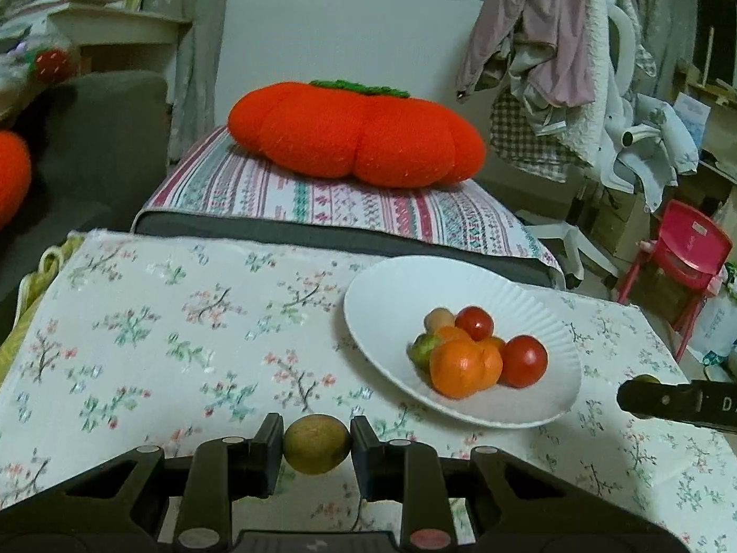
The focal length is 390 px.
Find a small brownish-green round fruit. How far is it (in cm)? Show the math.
Location: (317, 443)
Edges: (317, 414), (317, 475)
Apparent size = 475 − 414 = 61 px
Physical size ≈ 2.2 cm
Distance from the camera = focal length × physical size / apparent size = 390 × 2.2 / 61 = 14.1 cm
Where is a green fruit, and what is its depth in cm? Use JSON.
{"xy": [424, 349], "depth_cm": 28.4}
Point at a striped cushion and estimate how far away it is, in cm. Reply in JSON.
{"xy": [327, 205], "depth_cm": 43.6}
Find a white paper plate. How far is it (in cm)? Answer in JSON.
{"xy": [390, 288], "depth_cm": 35.0}
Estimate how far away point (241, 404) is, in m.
0.264
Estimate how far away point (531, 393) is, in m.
0.274
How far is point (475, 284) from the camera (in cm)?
37.4
